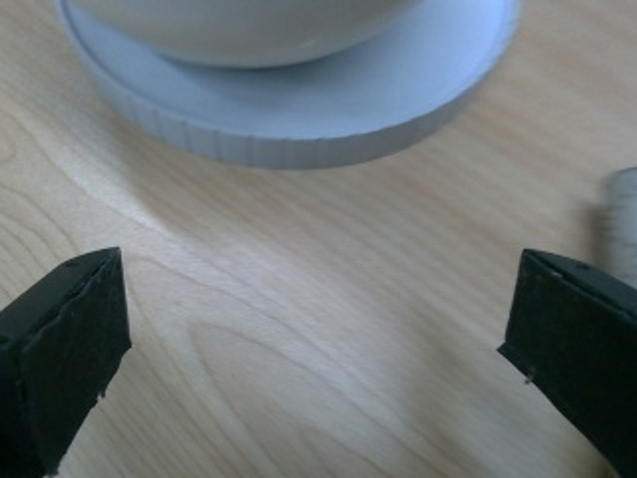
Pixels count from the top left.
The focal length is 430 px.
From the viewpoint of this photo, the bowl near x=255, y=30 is 10 cm away.
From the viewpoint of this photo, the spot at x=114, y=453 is 10 cm away.
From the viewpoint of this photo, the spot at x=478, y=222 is 14 cm away.
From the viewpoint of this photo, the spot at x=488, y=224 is 14 cm away.
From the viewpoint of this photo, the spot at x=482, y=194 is 14 cm away.
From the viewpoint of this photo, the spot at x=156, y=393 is 11 cm away.
